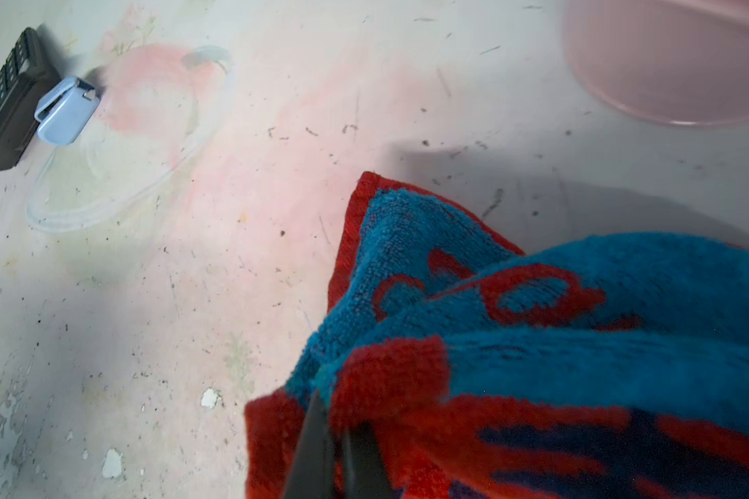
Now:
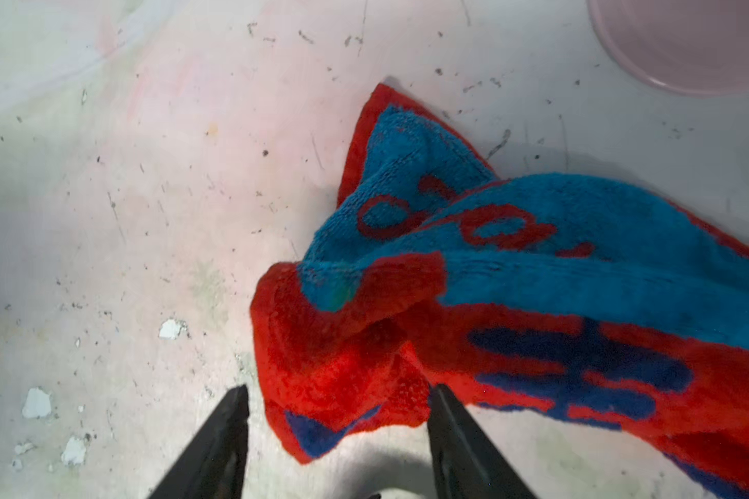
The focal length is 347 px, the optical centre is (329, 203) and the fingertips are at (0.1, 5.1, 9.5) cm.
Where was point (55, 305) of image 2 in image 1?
[130, 374]
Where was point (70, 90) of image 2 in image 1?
[150, 198]
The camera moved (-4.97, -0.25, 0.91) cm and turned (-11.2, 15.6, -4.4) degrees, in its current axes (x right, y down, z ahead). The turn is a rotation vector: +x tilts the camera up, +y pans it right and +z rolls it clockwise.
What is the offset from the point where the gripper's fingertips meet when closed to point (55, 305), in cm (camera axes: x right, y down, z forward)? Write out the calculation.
Match in image 1: (130, 374)
Lens distortion: small
Without the rotation = (130, 374) rotated by (11.2, -15.6, 4.4) degrees = (-12, 303)
Parallax in x = -12 - 55 = -67 px
Pixels from centre = -12 - 329 = -341 px
Depth = (focal length · move right - pixels from centre · move ahead) / parallax = (347 · (-4.97) - (-341) · 0.91) / (-67) = (-1724.59 - (-310.31)) / (-67) = -1414.28 / (-67) = 21.1 cm
Right of the camera ≈ -16.7 cm
Down from the camera ≈ 5.8 cm
Offset = (right, down, depth) - fingertips = (-16.7, 5.8, 21.1) - (0.1, 5.1, 9.5) = (-16.8, 0.7, 11.6) cm
Would the fingertips close on that exact spot? no
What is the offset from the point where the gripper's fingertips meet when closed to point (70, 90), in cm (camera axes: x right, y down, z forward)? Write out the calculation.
Match in image 1: (150, 198)
Lens distortion: small
Without the rotation = (150, 198) rotated by (11.2, -15.6, 4.4) degrees = (2, 98)
Parallax in x = 2 - 70 = -68 px
Pixels from centre = 2 - 329 = -327 px
Depth = (focal length · move right - pixels from centre · move ahead) / parallax = (347 · (-4.97) - (-327) · 0.91) / (-68) = (-1724.59 - (-297.57)) / (-68) = -1427.02 / (-68) = 21.0 cm
Right of the camera ≈ -15.7 cm
Down from the camera ≈ -6.3 cm
Offset = (right, down, depth) - fingertips = (-15.7, -6.3, 21.0) - (0.1, 5.1, 9.5) = (-15.8, -11.4, 11.5) cm
Would the fingertips close on that exact spot? no
